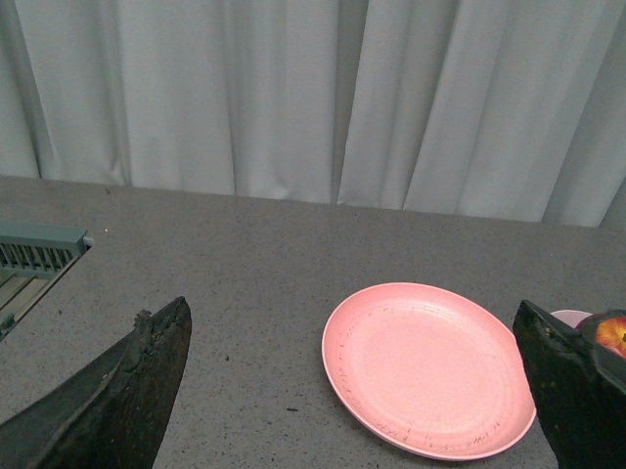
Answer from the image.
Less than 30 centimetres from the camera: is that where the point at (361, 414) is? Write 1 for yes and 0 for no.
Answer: 0
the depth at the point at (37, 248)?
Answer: Roughly 61.4 centimetres.
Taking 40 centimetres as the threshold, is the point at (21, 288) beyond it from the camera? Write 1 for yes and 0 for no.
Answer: 1
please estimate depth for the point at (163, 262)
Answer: Roughly 57.5 centimetres.
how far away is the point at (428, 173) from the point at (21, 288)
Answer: Roughly 68.8 centimetres.
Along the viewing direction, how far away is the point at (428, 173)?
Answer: Roughly 69.5 centimetres.
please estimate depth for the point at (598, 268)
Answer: Roughly 62.6 centimetres.
